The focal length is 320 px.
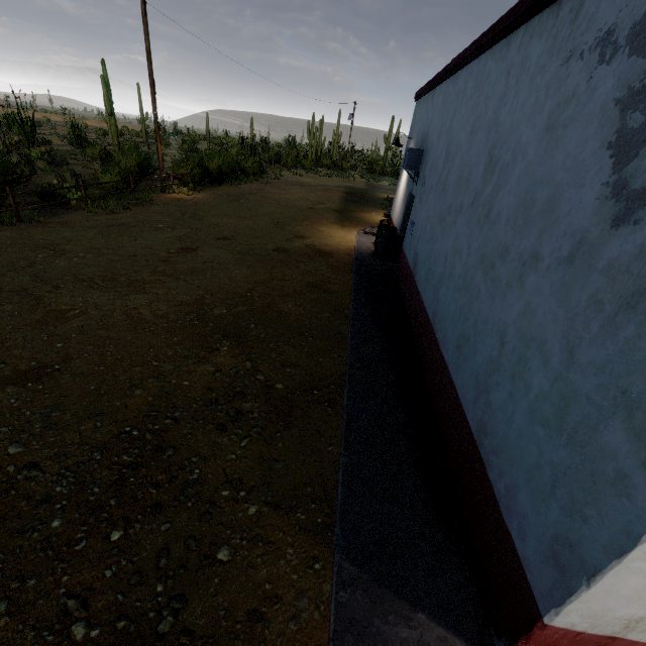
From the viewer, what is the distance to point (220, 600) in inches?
104

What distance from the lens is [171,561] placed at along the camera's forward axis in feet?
9.25

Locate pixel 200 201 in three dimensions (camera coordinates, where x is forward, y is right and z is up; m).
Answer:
(15.39, -5.84, 5.80)

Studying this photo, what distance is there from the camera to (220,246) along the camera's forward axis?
984 cm

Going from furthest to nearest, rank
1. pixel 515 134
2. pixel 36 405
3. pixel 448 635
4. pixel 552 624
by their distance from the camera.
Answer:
pixel 36 405
pixel 515 134
pixel 448 635
pixel 552 624

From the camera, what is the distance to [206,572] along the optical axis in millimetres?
2797

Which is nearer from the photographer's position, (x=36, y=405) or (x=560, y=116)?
(x=560, y=116)

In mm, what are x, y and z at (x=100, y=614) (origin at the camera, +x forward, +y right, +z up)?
(2465, -1698, -2222)

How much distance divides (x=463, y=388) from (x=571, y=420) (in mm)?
1730

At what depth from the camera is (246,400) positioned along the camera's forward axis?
15.0ft

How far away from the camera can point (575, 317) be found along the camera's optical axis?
7.52 ft

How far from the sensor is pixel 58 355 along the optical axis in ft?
15.9

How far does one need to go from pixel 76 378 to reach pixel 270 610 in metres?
3.89

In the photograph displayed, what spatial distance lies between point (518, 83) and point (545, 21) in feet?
1.76

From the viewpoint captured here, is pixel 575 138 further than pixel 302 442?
No

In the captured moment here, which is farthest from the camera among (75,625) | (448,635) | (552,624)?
(448,635)

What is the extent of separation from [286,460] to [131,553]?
64.6 inches

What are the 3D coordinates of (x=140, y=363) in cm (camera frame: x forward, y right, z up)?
(494, -279, -62)

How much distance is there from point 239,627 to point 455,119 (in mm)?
7948

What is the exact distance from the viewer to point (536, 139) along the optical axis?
321 centimetres

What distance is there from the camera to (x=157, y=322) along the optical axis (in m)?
5.95

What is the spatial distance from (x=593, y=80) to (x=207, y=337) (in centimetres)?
568
